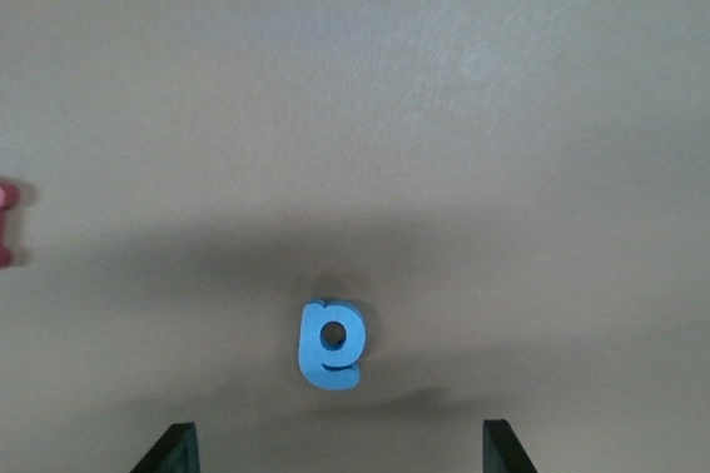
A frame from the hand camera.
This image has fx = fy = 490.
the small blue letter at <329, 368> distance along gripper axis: 0.7in
